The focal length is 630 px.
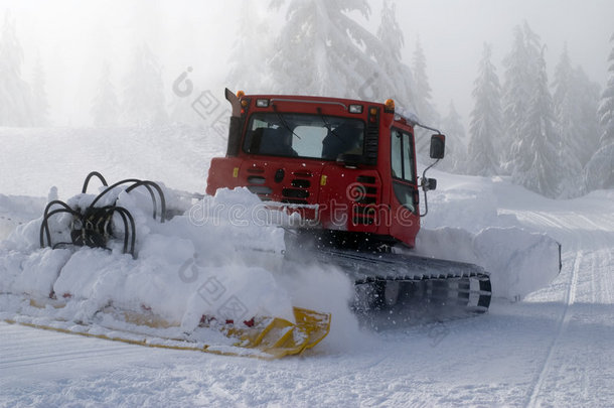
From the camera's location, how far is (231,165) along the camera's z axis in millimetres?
7191

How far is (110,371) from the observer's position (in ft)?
11.2

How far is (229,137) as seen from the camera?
7.68 metres

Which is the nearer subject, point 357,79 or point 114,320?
point 114,320

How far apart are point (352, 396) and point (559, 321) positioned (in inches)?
154

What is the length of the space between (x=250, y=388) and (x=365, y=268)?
1.96 metres

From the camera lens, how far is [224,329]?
432 centimetres

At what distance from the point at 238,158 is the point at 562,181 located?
44226 millimetres

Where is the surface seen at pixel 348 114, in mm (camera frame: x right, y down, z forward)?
(481, -1031, 7215)

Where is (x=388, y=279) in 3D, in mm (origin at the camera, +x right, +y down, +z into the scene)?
(642, 598, 4969)

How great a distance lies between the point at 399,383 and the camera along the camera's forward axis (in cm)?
368

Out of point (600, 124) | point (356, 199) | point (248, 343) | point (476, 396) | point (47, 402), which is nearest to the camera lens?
point (47, 402)

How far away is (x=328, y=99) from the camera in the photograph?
7.30 m

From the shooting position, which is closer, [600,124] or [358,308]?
[358,308]

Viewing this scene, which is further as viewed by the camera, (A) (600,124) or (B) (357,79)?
(A) (600,124)

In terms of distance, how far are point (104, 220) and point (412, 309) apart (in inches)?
132

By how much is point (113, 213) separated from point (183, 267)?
900 mm

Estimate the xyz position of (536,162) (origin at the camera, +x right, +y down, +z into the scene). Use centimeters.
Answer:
(1540, -276, 4197)

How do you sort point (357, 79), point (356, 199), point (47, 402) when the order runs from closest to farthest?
point (47, 402) < point (356, 199) < point (357, 79)

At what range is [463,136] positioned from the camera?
56.8 meters

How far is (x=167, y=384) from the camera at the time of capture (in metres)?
3.28

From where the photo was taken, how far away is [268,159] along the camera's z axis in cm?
729

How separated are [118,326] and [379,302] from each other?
2.59m
